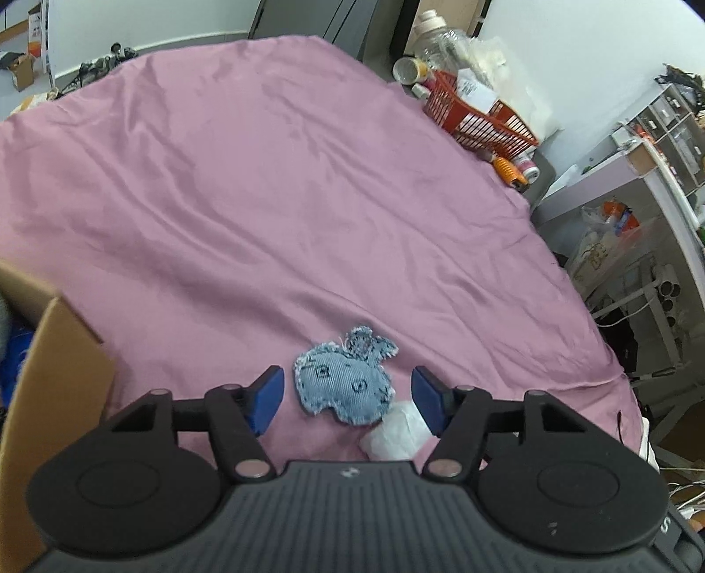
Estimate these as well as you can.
Operator: Is the spot at column 407, row 362 in front of the spot at column 249, row 432, as seen from the camera? (Y/N)
Robot: N
Operator: How far from the camera would you say the spot at column 477, row 223 is?
Robot: 0.346 metres
Operator: Give me the depth of the spot at column 74, row 202.
Robot: 0.176 metres
Operator: Of the spot at column 396, row 219 and the spot at column 426, row 340, which has the smaller depth?
Robot: the spot at column 426, row 340
Operator: What's the camera's distance to the spot at column 364, row 62?
Robot: 0.495 metres
